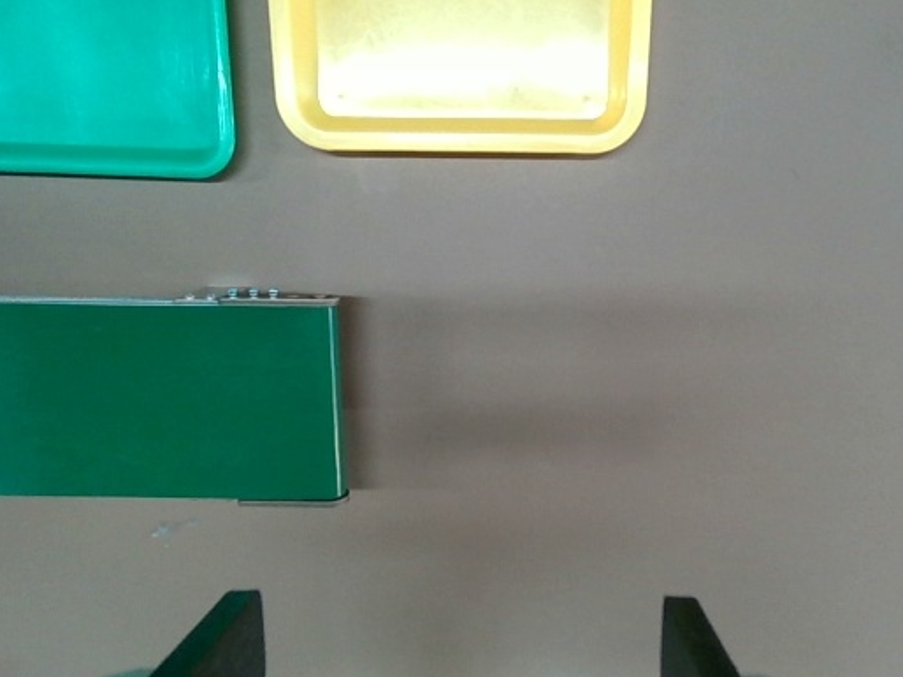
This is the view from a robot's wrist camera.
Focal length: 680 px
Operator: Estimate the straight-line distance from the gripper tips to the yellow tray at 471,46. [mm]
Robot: around 447 mm
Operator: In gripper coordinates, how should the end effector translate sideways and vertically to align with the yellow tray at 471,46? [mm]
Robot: left 17 mm and up 254 mm
